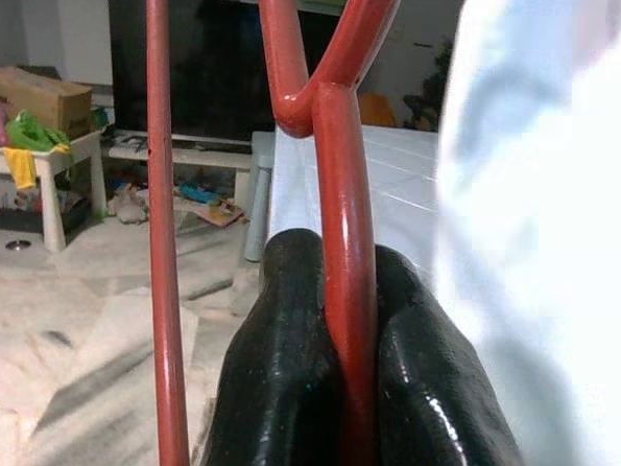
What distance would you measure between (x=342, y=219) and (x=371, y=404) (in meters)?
0.027

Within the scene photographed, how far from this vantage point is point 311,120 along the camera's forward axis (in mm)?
73

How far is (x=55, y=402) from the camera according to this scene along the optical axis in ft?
3.160

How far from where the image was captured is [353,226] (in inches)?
2.48

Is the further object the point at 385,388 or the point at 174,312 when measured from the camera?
the point at 174,312

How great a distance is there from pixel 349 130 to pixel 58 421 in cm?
111.5

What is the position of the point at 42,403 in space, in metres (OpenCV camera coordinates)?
(-0.613, 0.390, 0.957)

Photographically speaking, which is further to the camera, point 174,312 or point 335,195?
point 174,312

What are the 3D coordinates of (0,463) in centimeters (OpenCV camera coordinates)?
(-61.8, 45.9, 83.9)

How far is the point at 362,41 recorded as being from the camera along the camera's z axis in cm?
6.5

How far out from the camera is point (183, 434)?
12.2 cm

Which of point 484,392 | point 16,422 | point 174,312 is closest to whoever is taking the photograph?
point 484,392

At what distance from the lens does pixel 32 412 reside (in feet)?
3.079

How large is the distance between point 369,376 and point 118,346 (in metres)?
1.234

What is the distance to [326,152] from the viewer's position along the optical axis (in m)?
0.067

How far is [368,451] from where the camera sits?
2.37 inches

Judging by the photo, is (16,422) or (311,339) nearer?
(311,339)

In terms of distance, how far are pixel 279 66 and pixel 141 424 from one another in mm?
1046

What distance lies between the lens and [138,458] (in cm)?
87.7

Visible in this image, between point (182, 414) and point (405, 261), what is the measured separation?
8.5cm

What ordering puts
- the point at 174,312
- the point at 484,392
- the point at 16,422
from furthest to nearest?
1. the point at 16,422
2. the point at 174,312
3. the point at 484,392

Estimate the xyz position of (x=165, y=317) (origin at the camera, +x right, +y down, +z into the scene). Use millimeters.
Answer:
(-45, 26, 132)
